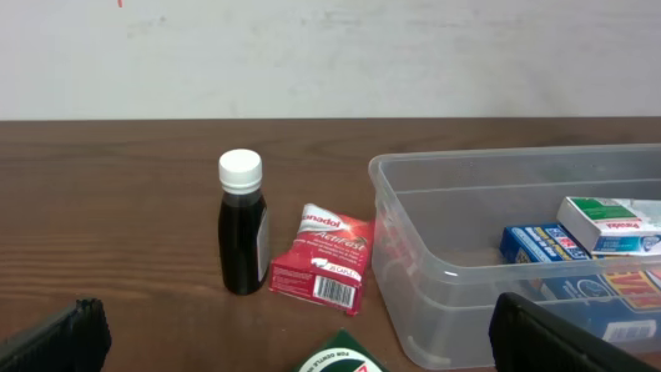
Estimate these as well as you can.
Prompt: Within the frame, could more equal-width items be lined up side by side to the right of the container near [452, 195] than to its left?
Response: no

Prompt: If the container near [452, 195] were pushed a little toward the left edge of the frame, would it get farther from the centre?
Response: no

